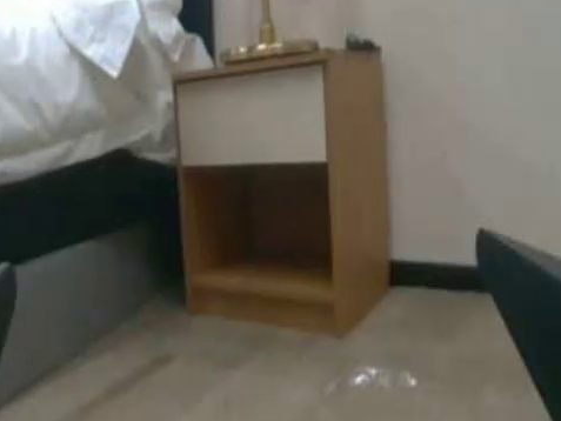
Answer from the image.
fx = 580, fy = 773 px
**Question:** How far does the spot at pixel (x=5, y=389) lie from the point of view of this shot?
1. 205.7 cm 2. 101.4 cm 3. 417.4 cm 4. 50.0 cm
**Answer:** 2. 101.4 cm

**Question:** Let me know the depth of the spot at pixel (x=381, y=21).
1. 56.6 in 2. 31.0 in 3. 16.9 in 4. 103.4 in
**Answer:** 1. 56.6 in

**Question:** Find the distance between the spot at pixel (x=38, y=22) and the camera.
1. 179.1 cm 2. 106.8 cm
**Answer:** 2. 106.8 cm

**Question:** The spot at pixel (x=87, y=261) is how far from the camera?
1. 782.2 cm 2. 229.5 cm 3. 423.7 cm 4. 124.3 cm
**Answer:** 4. 124.3 cm

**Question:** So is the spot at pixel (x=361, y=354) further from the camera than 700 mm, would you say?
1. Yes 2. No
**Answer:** 1. Yes

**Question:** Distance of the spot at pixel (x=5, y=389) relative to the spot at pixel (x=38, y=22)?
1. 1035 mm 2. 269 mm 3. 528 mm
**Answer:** 3. 528 mm

